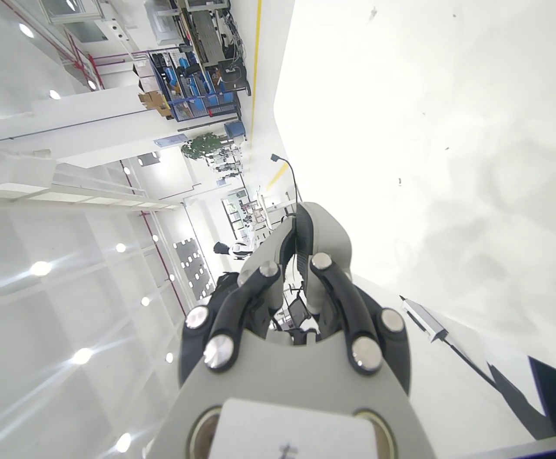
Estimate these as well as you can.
depth at pixel [257, 109] (centimeters):
355.1
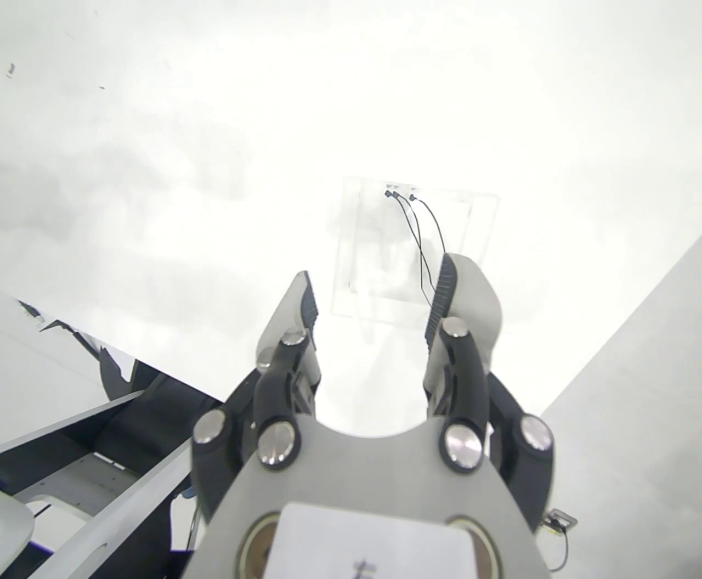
depth at pixel [458, 378] (centimeters):
7.0
